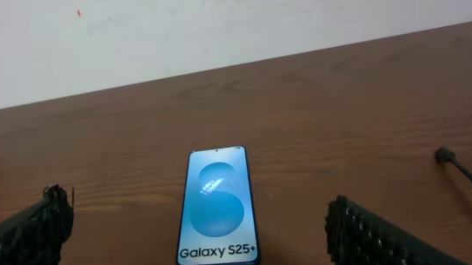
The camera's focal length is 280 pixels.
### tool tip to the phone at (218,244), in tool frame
right 0.7 inches / down 5.7 inches / forward 4.1 inches

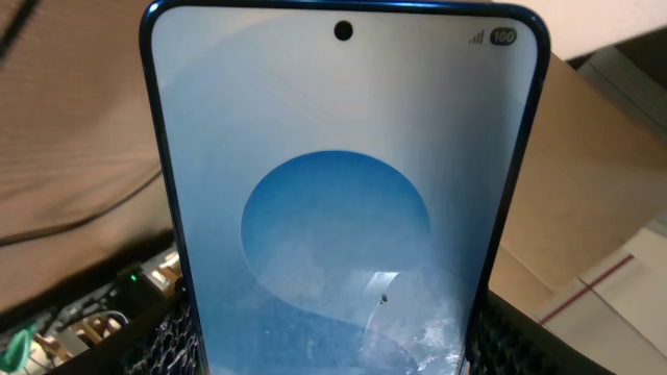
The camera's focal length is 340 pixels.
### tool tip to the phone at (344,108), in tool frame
right 0.1 inches / up 2.2 inches / back 0.1 inches

